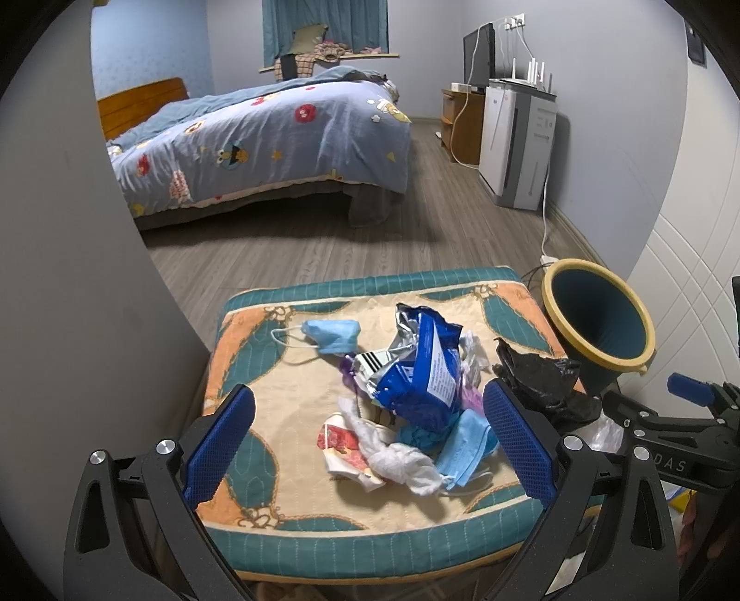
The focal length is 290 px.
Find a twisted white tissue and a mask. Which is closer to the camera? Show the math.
Twisted white tissue: pixel (397, 462), depth: about 23.1 cm
Mask: pixel (335, 336), depth: about 35.8 cm
Comparison: 23.1 < 35.8
Closer: twisted white tissue
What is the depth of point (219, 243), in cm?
103.2
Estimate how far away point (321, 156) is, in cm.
84.8
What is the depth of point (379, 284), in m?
0.452
